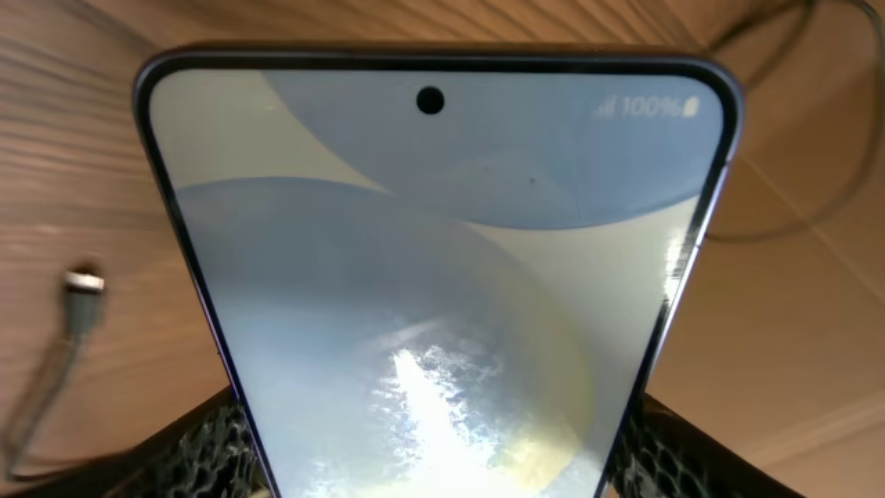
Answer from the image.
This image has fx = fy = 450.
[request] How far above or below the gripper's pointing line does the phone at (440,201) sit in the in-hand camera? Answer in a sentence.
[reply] According to the wrist camera, the phone sits relative to the claw's center line at 51 millimeters up.
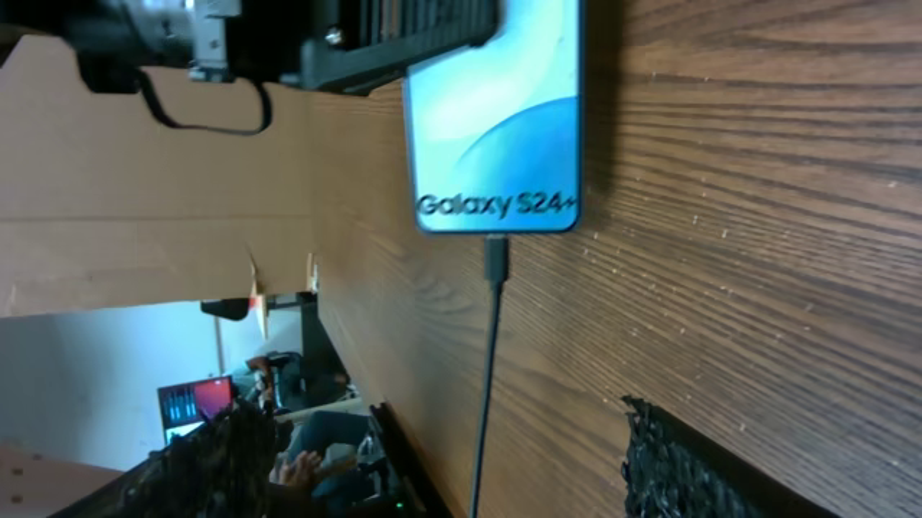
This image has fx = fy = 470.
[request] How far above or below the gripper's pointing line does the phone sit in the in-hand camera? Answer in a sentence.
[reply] According to the wrist camera, the phone sits relative to the claw's center line at 52 millimeters up.
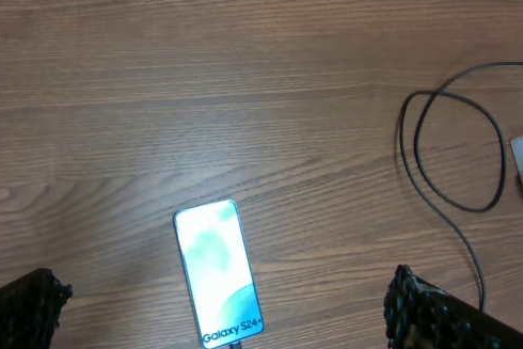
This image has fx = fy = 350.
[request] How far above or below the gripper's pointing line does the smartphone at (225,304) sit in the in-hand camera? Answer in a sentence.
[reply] According to the wrist camera, the smartphone sits relative to the claw's center line at 244 millimeters down.
